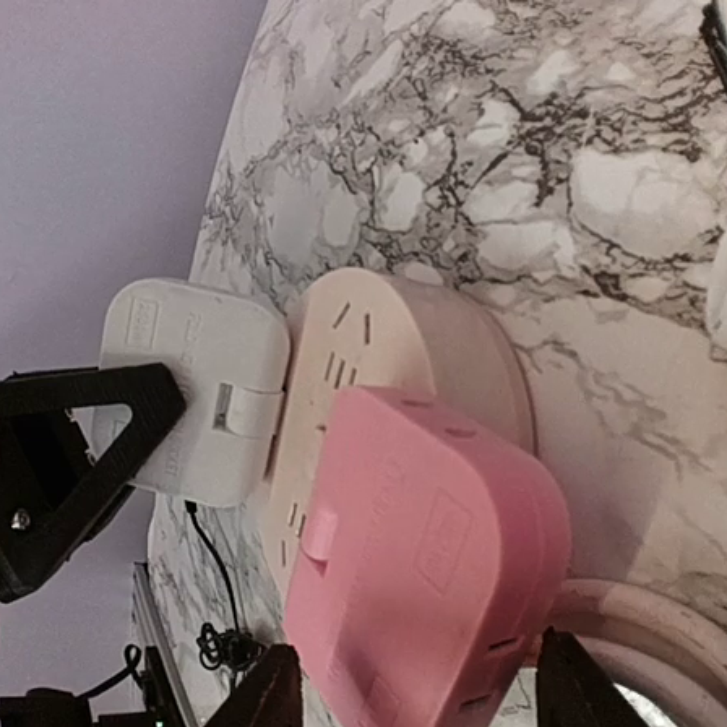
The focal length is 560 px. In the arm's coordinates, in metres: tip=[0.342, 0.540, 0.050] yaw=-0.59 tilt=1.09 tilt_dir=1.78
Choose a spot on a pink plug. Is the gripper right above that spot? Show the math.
Pink plug: at (432, 567)
Where the gripper would land: (416, 668)
Error right in the picture ~ 0.016 m
Error up in the picture ~ 0.021 m
Picture right, in the arm's axes = (cos(yaw), sin(yaw)) = (cos(-0.59), sin(-0.59)) = (0.831, -0.556)
Picture up, in the arm's axes = (-sin(yaw), cos(yaw)) = (0.556, 0.831)
Move = error right * picture right + error up * picture up = 0.016 * (0.831, -0.556) + 0.021 * (0.556, 0.831) = (0.025, 0.009) m
New position = tip + move = (0.342, 0.540) + (0.025, 0.009) = (0.367, 0.549) m
Distance to move = sqrt(0.025**2 + 0.009**2) = 0.027 m
Lined up (within 0.02 m)? 0.027 >= 0.02, so no
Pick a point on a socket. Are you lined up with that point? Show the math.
Socket: at (367, 328)
Where the gripper would land: (416, 668)
Error right in the picture ~ -0.026 m
Error up in the picture ~ 0.073 m
Picture right, in the arm's axes = (cos(yaw), sin(yaw)) = (cos(-0.59), sin(-0.59)) = (0.831, -0.556)
Picture up, in the arm's axes = (-sin(yaw), cos(yaw)) = (0.556, 0.831)
Move = error right * picture right + error up * picture up = -0.026 * (0.831, -0.556) + 0.073 * (0.556, 0.831) = (0.019, 0.075) m
New position = tip + move = (0.342, 0.540) + (0.019, 0.075) = (0.361, 0.615) m
Distance to move = sqrt(0.019**2 + 0.075**2) = 0.077 m
Lined up (within 0.02 m)? 0.077 >= 0.02, so no
